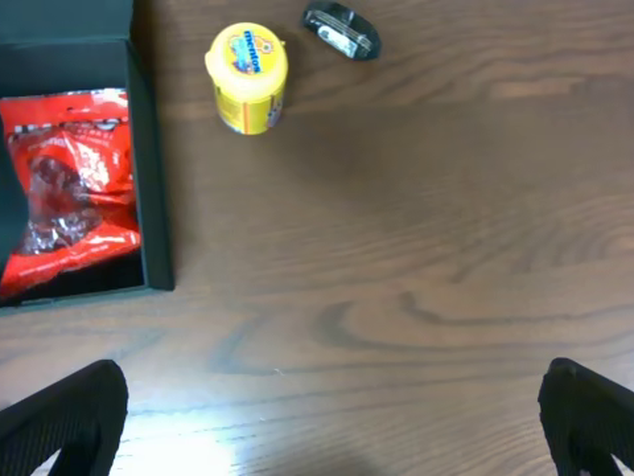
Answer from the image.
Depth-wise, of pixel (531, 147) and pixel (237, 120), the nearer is pixel (237, 120).
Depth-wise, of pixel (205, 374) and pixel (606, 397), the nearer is pixel (606, 397).
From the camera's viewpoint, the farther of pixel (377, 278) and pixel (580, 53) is pixel (580, 53).
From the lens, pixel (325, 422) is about 36 cm away.
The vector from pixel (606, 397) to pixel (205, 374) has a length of 33 cm.
